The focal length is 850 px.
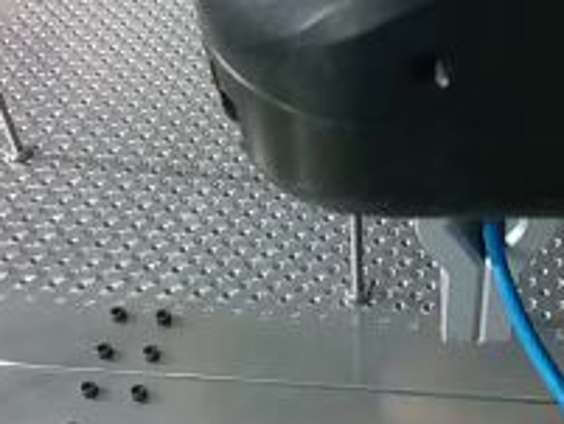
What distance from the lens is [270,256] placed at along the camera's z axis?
0.624m

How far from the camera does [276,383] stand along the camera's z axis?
544 mm

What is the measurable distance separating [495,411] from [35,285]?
1.074 feet

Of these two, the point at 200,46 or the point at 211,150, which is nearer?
the point at 211,150

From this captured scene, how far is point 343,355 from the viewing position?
55.5 centimetres

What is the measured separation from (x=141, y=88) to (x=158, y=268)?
0.214m

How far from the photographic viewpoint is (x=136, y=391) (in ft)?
1.796

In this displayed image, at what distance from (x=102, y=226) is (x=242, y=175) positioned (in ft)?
0.367

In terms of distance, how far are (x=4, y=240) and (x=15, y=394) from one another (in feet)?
0.461

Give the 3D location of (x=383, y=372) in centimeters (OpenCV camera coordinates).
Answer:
(6.4, 10.3, 54.3)

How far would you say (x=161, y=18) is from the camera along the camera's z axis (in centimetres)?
85.6

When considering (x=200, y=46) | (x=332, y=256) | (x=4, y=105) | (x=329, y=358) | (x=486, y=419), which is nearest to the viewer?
(x=486, y=419)

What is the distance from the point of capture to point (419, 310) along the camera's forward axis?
57.5 centimetres

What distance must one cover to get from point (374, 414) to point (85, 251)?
250 mm

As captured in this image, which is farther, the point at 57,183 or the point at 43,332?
the point at 57,183

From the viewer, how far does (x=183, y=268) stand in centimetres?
62.2

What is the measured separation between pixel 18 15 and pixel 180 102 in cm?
21.6

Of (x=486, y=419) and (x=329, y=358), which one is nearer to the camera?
(x=486, y=419)

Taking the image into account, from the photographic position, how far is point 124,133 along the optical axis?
734mm

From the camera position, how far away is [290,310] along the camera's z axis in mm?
586

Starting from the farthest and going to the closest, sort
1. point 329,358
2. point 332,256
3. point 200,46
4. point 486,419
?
point 200,46 → point 332,256 → point 329,358 → point 486,419

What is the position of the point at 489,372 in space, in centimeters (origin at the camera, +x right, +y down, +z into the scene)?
(13.3, 10.3, 53.2)

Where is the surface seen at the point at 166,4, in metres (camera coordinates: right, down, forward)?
(-0.109, -0.200, 0.872)
